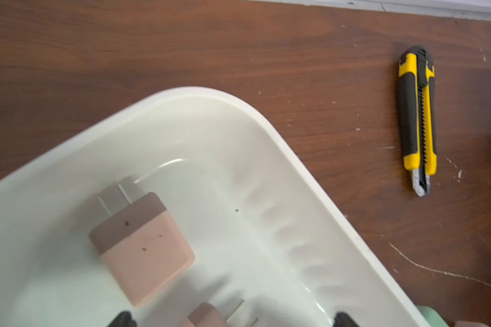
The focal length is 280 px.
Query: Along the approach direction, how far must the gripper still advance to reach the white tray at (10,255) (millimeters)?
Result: 35 millimeters
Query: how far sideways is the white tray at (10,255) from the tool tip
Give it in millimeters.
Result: 102 millimeters to the left
